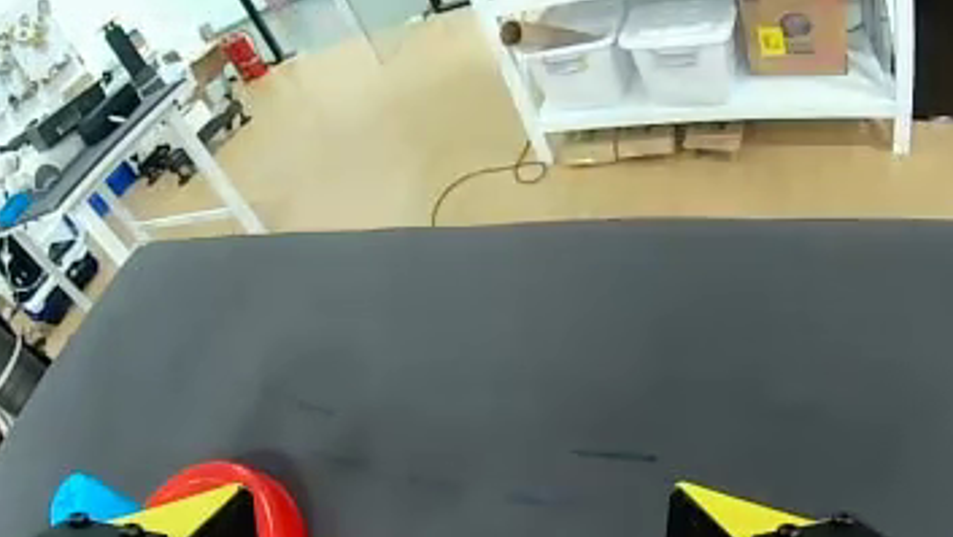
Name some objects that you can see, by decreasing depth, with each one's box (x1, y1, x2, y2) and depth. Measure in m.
white storage bin: [526, 0, 632, 111], 1.441 m
white metal shelf: [537, 51, 899, 132], 1.149 m
blue plastic object: [49, 472, 140, 526], 0.244 m

